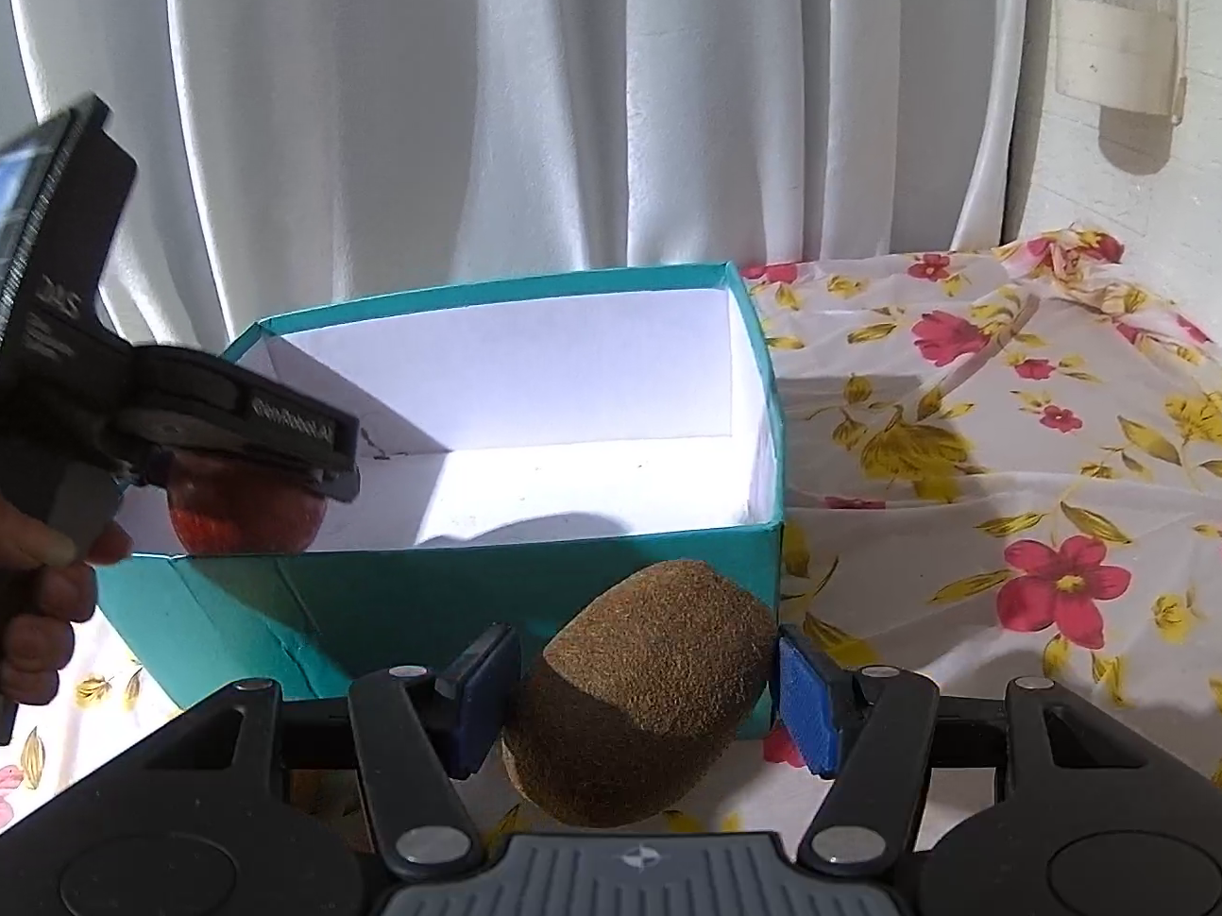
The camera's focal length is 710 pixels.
(1) Distance between the floral cloth at (1033, 471) and the teal box at (561, 433) please
Use a full sentence.
Solution: From the floral cloth at (1033, 471) to the teal box at (561, 433) it is 27.9 centimeters.
(2) width of the kiwi at (650, 681)? Use a full sentence.
Solution: A grasp on the kiwi at (650, 681) requires a jaw opening of about 3.7 centimeters.
(3) I'm trying to tell which is farther from the camera, the teal box at (561, 433) or the kiwi at (650, 681). Use a full sentence.
Solution: Looking at the teal box at (561, 433) and the kiwi at (650, 681), the one further back is the teal box.
